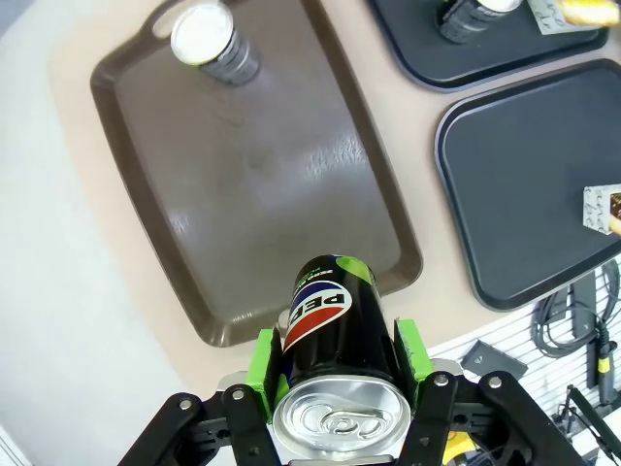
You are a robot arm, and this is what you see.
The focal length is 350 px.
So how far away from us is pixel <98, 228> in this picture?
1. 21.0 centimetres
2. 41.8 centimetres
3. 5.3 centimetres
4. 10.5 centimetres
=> 2. 41.8 centimetres
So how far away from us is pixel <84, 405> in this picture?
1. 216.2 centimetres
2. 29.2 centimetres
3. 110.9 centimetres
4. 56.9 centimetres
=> 4. 56.9 centimetres
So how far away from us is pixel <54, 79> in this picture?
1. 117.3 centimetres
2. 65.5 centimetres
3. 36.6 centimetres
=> 3. 36.6 centimetres
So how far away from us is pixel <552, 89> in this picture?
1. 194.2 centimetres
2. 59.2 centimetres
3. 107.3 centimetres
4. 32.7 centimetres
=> 4. 32.7 centimetres
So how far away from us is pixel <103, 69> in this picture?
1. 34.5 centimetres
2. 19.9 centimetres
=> 1. 34.5 centimetres
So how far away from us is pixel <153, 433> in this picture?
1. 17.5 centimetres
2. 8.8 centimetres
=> 2. 8.8 centimetres
